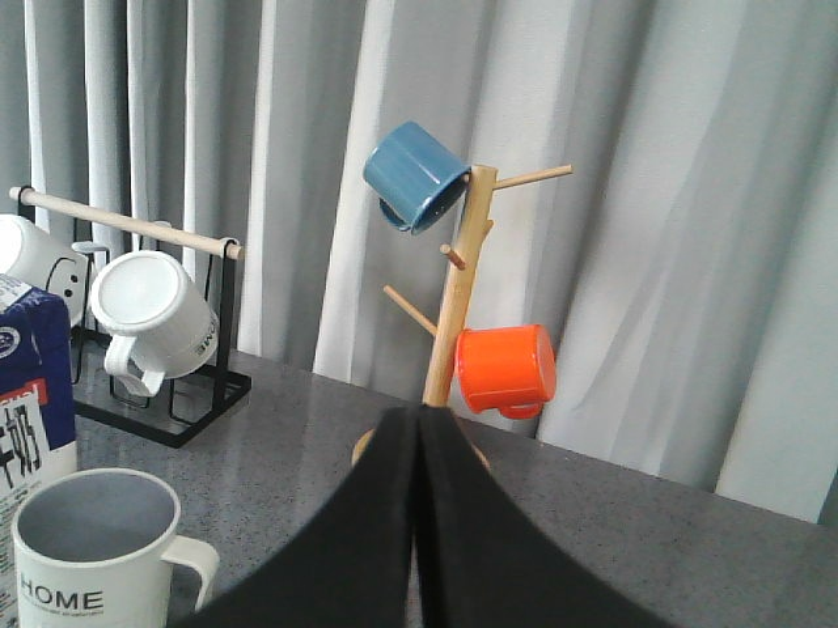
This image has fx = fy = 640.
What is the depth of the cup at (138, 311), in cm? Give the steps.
Real size ≈ 11.5 cm
Endpoints: (107, 266), (183, 374)
Size in pixels = √((183 − 107)² + (374 − 266)²) = 132 px
Depth = focal length × real size ÷ size in pixels = 640 × 11.5 ÷ 132 = 55.8 cm
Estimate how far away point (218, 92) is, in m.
0.708
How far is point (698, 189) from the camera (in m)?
0.579
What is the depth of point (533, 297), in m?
0.663
